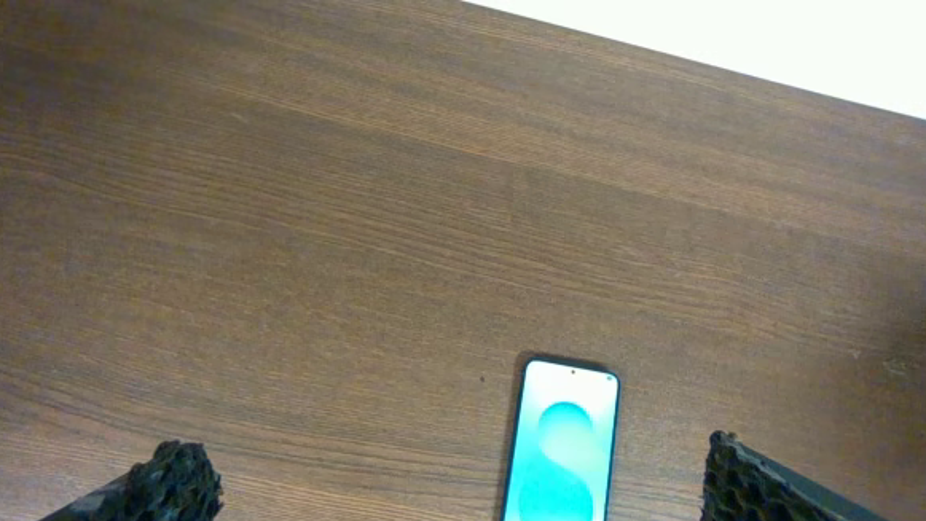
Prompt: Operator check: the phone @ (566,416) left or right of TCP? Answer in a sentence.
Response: With respect to the fingers, the phone is located on the right.

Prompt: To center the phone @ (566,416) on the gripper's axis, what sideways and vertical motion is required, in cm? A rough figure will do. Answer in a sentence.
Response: The alignment correction needed for the phone @ (566,416) in the gripper's frame is 8 centimeters right and 18 centimeters down.

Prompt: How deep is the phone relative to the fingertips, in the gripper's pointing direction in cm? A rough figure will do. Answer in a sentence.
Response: Only counting the approach direction, the phone is forward of the fingertip plane by 23 centimeters.

